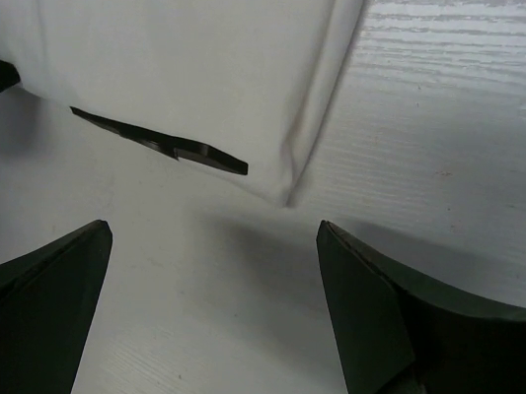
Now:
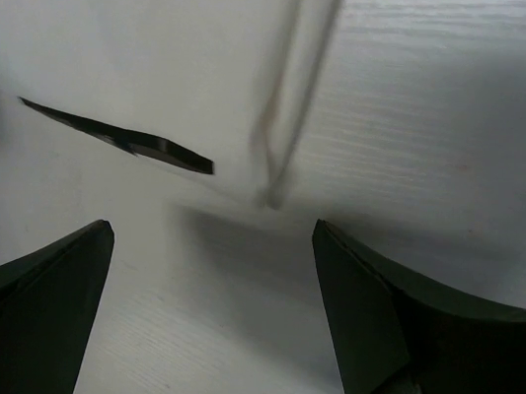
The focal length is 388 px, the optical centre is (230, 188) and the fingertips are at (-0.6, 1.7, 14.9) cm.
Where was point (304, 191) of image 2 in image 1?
[318, 193]
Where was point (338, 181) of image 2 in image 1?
[346, 185]
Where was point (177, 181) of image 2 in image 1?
[209, 185]
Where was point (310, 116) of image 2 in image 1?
[325, 131]
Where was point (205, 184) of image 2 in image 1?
[238, 184]
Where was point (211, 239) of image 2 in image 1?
[239, 239]
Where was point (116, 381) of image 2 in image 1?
[128, 374]
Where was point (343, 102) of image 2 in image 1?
[353, 121]
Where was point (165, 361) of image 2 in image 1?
[180, 352]
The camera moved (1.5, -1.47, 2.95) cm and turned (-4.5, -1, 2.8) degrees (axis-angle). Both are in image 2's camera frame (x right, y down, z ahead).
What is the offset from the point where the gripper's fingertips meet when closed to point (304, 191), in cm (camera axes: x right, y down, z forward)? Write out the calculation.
In image 1: (318, 193)
Lens distortion: small
Without the rotation = (318, 193) rotated by (4.5, 1, -2.8) degrees = (325, 158)
Parallax in y = 158 - 191 = -33 px
Pixels from centre = 158 - 188 = -30 px
Depth = (focal length × move down - pixels from centre × move ahead) / parallax = (388 × (-1.47) - (-30) × 2.95) / (-33) = (-570.36 - (-88.5)) / (-33) = -481.86 / (-33) = 14.6 cm
Right of the camera = (x - centre x) × depth / focal length = (304 - 230) × 14.6 / 388 = 2.8 cm
Down from the camera = (y - centre y) × depth / focal length = (191 - 188) × 14.6 / 388 = 0.1 cm
From the fingertips = (right, down, depth) - fingertips = (2.8, 0.1, 14.6) - (-0.6, 1.7, 14.9) = (3.4, -1.6, -0.3) cm
Between the fingers? maybe
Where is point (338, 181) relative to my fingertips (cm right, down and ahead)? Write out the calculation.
In image 1: (346, 185)
Lens distortion: small
Without the rotation = (346, 185) rotated by (4.5, 1, -2.8) degrees = (353, 148)
Parallax in y = 148 - 181 = -33 px
Pixels from centre = 148 - 188 = -40 px
Depth = (focal length × move down - pixels from centre × move ahead) / parallax = (388 × (-1.47) - (-40) × 2.95) / (-33) = (-570.36 - (-118)) / (-33) = -452.36 / (-33) = 13.7 cm
Right of the camera = (x - centre x) × depth / focal length = (338 - 230) × 13.7 / 388 = 3.8 cm
Down from the camera = (y - centre y) × depth / focal length = (181 - 188) × 13.7 / 388 = -0.2 cm
From the fingertips = (right, down, depth) - fingertips = (3.8, -0.2, 13.7) - (-0.6, 1.7, 14.9) = (4.4, -1.9, -1.2) cm
Between the fingers? no
